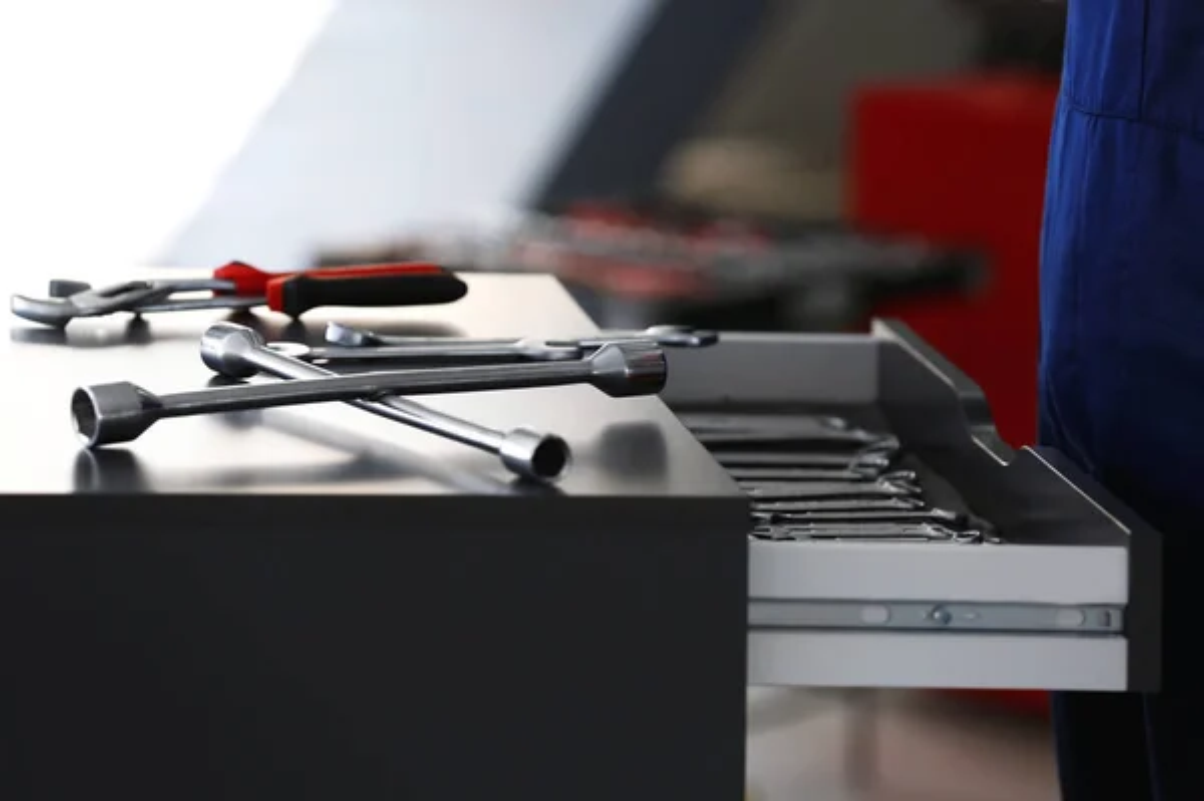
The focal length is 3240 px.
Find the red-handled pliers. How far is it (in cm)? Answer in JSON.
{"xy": [247, 294], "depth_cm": 180.1}
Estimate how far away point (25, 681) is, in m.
1.32
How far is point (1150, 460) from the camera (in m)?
1.68
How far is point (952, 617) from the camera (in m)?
1.39
